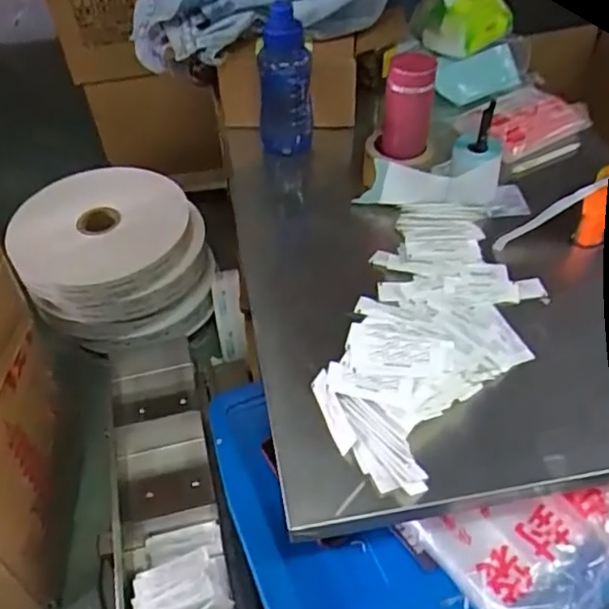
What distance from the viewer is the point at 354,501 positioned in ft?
1.946

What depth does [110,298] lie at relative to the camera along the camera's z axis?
4.151 feet

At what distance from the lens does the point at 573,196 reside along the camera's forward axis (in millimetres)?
847

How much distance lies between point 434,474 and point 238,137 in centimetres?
72.7

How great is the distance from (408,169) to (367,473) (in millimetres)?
453

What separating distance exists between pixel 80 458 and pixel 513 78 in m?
1.141

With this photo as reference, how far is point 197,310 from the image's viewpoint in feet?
4.737

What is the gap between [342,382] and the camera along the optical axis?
65.4cm

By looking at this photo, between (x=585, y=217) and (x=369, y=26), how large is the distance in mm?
486

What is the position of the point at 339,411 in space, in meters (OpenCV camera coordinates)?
(0.037, 0.113, 0.649)

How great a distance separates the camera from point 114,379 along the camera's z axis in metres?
1.077

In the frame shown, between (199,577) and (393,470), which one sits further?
(199,577)

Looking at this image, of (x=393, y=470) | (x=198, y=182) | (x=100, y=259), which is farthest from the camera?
(x=198, y=182)

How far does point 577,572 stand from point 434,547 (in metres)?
0.157

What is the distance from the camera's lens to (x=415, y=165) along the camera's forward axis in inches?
35.61

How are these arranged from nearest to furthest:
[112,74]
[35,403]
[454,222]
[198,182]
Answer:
[454,222]
[35,403]
[112,74]
[198,182]

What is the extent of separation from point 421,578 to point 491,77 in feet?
2.775

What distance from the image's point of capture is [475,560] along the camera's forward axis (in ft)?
2.360

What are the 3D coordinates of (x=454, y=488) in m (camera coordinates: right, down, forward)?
(0.149, 0.184, 0.615)

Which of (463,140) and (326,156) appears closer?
(463,140)

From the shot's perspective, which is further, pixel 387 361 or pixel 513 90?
pixel 513 90

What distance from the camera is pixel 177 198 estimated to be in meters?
1.428

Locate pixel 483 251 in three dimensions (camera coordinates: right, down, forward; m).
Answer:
(0.241, -0.071, 0.832)
